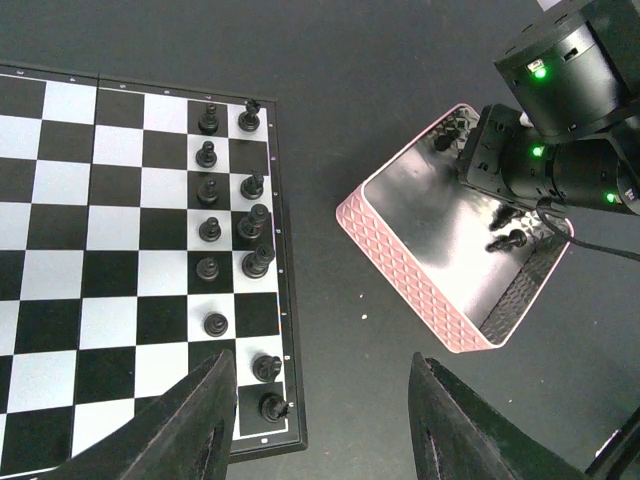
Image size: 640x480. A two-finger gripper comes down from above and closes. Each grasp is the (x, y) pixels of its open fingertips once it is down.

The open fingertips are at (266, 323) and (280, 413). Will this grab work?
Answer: No

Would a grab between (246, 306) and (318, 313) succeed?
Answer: No

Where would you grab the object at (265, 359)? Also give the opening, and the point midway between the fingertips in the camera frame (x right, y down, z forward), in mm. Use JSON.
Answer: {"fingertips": [[229, 359], [304, 374]], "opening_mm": 54, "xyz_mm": [-37, 86, 270]}

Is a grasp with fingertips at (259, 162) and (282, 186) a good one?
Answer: No

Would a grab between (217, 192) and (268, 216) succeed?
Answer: No

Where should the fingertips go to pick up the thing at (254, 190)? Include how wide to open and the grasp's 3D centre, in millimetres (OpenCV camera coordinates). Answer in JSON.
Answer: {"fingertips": [[227, 177], [277, 200]], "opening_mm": 41, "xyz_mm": [-53, -41, 301]}

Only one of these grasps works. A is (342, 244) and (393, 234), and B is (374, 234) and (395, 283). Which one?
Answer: A

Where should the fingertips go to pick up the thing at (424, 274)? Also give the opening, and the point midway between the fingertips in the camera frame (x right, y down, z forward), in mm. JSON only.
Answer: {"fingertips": [[353, 175], [368, 198]], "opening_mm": 24, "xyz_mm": [34, -48, 340]}

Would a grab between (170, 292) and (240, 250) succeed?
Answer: No

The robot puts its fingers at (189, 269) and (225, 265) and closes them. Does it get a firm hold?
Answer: Yes

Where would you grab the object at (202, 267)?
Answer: [[182, 272], [232, 267]]

